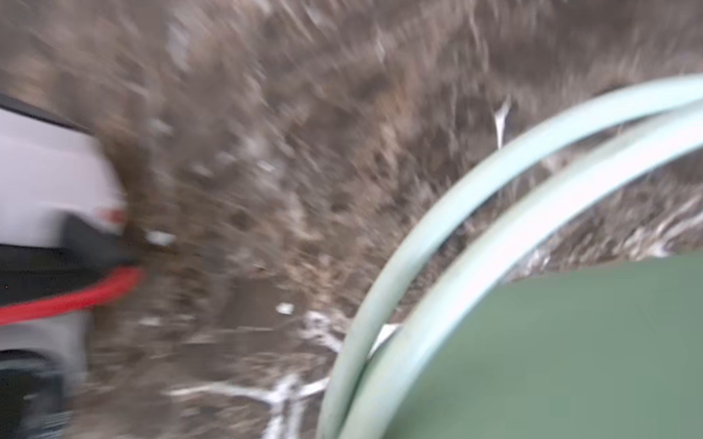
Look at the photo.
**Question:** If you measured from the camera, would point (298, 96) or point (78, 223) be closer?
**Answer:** Point (78, 223).

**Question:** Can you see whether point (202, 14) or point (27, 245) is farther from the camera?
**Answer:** Point (202, 14).

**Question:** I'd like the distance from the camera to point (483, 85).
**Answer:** Roughly 0.169 meters.

